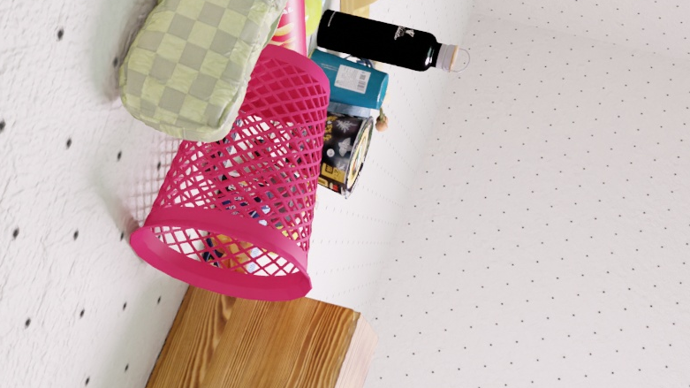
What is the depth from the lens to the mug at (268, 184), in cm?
109.1
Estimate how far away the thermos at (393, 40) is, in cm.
124.2
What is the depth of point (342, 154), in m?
1.226
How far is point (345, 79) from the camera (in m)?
1.214
